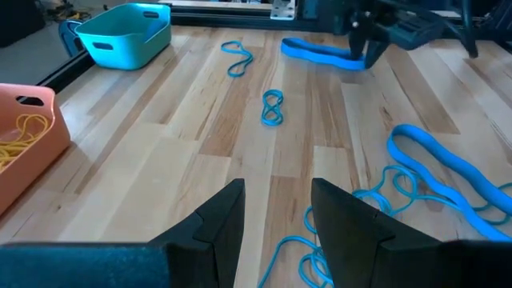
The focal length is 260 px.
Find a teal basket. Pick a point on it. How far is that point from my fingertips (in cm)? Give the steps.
Where the fingertips would meet: pixel (281, 191), depth ≈ 11.0 cm
Teal basket: pixel (141, 26), depth ≈ 49.9 cm
Forward = object depth - fingertip depth = 49.9 - 11.0 = 38.9 cm
Right of the fingertips ≈ -23.6 cm
Down from the fingertips ≈ -25.1 cm
Distance = √(forward² + right² + down²) = √(38.9² + (-23.6)² + (-25.1)²) = 52.0 cm
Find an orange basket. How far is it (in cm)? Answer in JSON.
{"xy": [22, 170], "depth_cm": 23.2}
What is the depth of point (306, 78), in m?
0.398
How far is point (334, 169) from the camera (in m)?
0.267
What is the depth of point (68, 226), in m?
0.220
